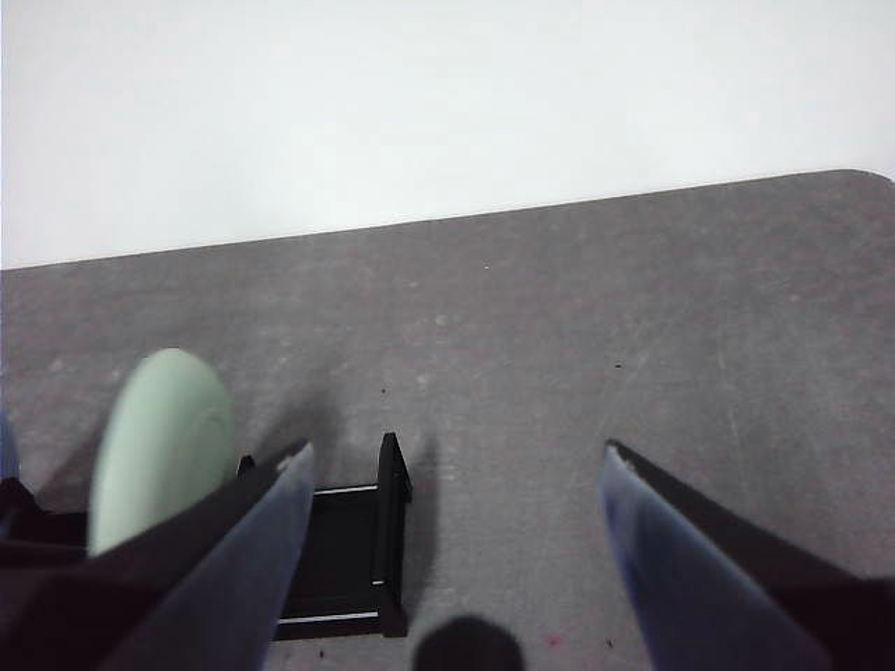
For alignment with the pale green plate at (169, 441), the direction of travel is left.
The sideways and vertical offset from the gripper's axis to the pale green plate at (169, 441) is 15.7 cm left and 10.7 cm down.
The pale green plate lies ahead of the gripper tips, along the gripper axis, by 18.6 cm.
